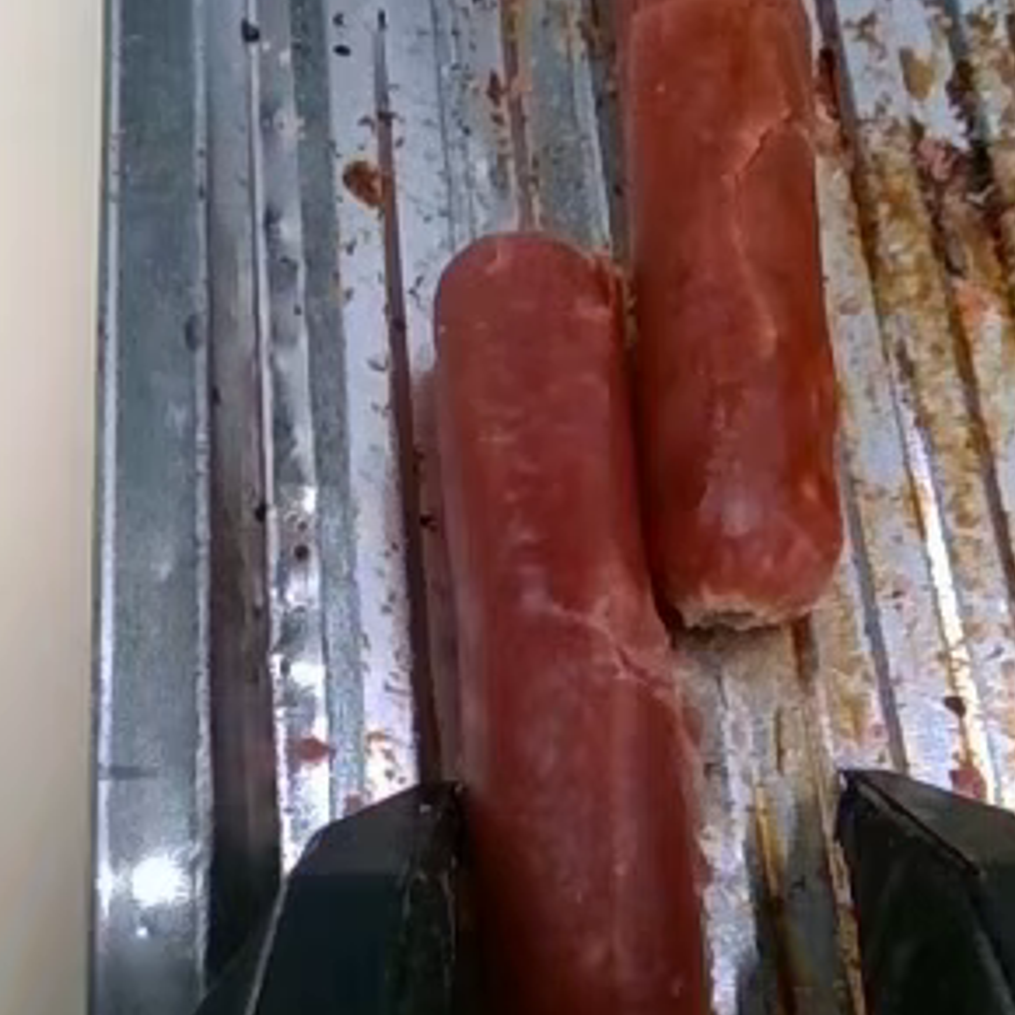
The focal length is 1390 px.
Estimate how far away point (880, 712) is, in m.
0.110
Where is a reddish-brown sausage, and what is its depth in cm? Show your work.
Location: (715, 33)
Endpoints: (633, 249), (818, 239)
Size in the image = √((818 − 633)² + (249 − 239)²) = 185 px
Real size ≈ 1.5 cm
Distance = focal length × real size / size in the image = 1390 × 1.5 / 185 = 11.3 cm
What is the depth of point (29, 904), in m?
0.107
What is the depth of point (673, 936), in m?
0.090
